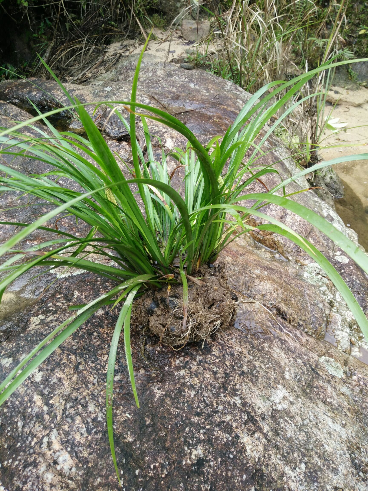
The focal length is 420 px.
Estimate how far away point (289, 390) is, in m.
0.567
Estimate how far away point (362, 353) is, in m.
0.735
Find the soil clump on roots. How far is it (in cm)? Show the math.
Location: (200, 309)
Endpoints: (134, 326), (235, 294)
Size in the image = sqrt((235 - 134)^2 + (326 - 294)^2) = 106 px
Physical size ≈ 14.0 cm
Distance = focal length * physical size / size in the image = 420 * 14.0 / 106 = 55.5 cm
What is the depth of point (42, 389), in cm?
50.1
